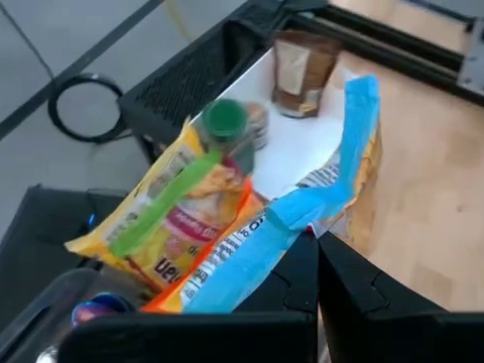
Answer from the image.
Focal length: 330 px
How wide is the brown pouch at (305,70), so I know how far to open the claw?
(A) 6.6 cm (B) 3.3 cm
(A) 6.6 cm
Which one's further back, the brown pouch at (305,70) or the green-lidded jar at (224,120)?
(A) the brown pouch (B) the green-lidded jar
(A) the brown pouch
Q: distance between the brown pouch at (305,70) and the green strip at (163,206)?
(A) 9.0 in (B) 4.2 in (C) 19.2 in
(A) 9.0 in
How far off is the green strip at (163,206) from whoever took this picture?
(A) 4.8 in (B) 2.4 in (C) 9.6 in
(C) 9.6 in
